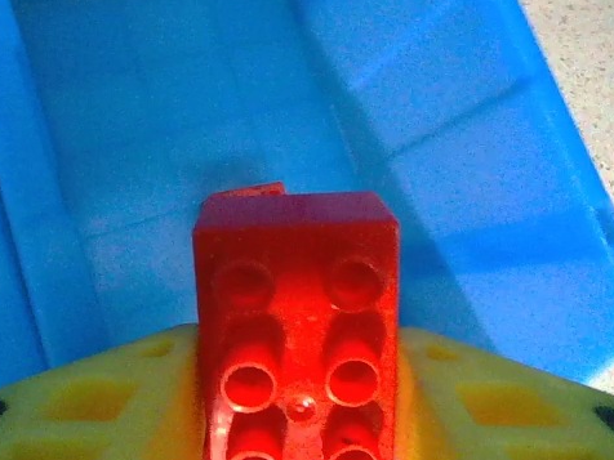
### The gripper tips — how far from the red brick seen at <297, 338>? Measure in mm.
16 millimeters

